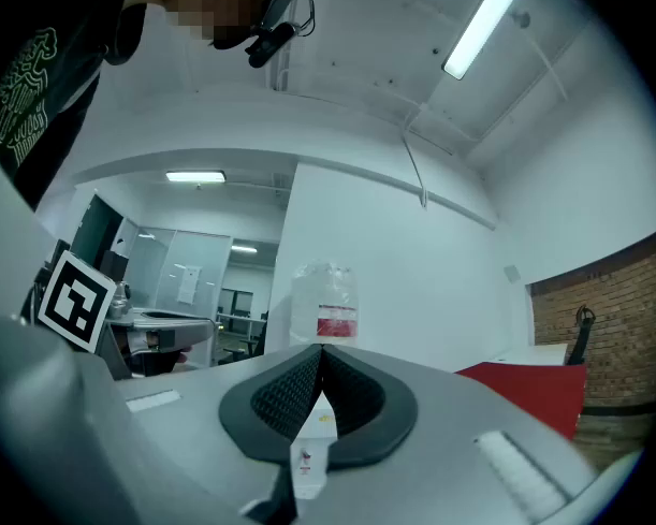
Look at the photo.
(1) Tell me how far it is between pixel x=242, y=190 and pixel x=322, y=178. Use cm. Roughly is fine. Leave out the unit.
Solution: 231
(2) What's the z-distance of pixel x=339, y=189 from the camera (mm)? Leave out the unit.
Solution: 1044
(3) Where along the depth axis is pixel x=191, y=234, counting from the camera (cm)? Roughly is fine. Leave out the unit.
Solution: 232
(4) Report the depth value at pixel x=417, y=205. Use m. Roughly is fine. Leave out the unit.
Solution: 1.19
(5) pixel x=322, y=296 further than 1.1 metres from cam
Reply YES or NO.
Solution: NO
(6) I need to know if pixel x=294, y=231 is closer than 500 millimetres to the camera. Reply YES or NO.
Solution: NO
